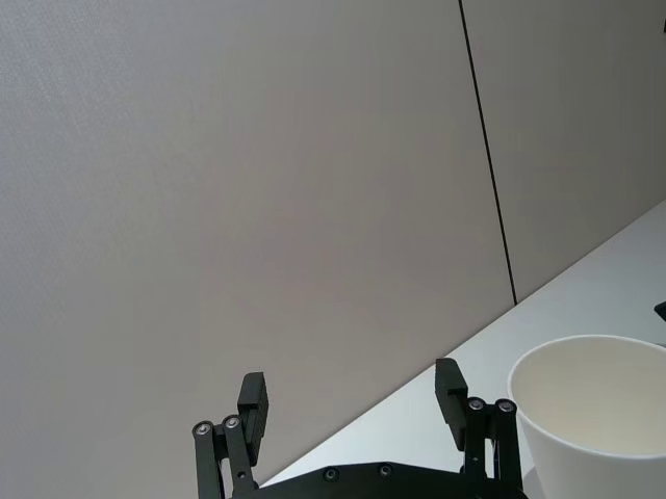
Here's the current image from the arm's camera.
Query: Can you tell if the cup located at <593, 417> is more than 60 centimetres away from the camera? Return a boolean.
Result: False
Query: What distance is the spot at pixel <130, 125> from the camera at (centimeters)? A rough figure will do.
Result: 27
Query: I'd like to know which is nearer the camera: the spot at pixel <505, 366> or the spot at pixel <347, 117>.
Result: spot at pixel <347, 117>
Query: What depth would a depth sensor at the camera report for the spot at pixel <106, 320> (centimeters)? A rough figure will do.
Result: 27
